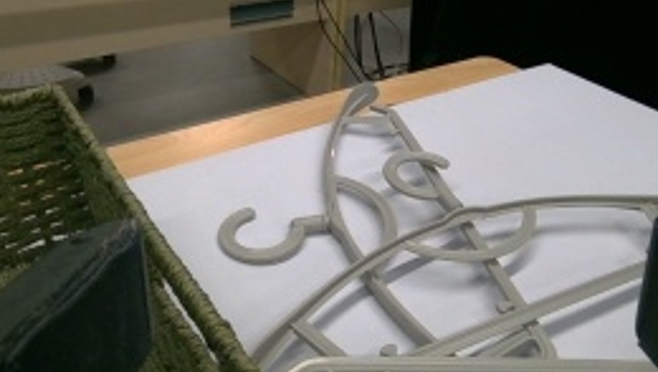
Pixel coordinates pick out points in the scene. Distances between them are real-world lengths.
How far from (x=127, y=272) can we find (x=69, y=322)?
0.054 ft

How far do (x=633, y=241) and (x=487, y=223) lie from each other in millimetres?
119

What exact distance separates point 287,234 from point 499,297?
0.162 m

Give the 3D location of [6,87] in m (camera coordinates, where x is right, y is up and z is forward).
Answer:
(-0.979, 0.299, 1.689)

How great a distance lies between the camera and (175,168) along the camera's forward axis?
485 mm

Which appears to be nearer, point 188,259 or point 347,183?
point 188,259

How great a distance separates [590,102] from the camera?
0.654 meters

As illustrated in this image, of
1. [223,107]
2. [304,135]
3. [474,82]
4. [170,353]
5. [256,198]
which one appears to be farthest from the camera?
[223,107]

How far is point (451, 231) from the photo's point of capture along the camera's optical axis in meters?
0.434

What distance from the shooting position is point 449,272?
395mm

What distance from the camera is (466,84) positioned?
0.716 m

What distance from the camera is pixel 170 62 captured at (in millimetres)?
2175

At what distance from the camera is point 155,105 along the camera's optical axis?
187.5 cm

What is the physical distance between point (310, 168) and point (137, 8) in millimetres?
1155

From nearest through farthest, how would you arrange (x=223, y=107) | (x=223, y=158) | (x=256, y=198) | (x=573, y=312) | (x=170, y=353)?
1. (x=170, y=353)
2. (x=573, y=312)
3. (x=256, y=198)
4. (x=223, y=158)
5. (x=223, y=107)

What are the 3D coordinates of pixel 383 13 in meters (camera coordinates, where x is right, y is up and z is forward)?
(0.196, 0.615, 1.990)

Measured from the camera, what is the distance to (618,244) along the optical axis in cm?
43.3

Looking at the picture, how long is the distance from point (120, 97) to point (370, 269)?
5.707 ft

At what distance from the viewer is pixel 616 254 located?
0.423 meters

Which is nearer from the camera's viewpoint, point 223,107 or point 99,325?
point 99,325

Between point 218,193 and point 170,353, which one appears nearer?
point 170,353

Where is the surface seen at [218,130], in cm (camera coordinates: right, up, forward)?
(-11.6, 5.9, 58.8)

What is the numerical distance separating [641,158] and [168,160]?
0.469 meters
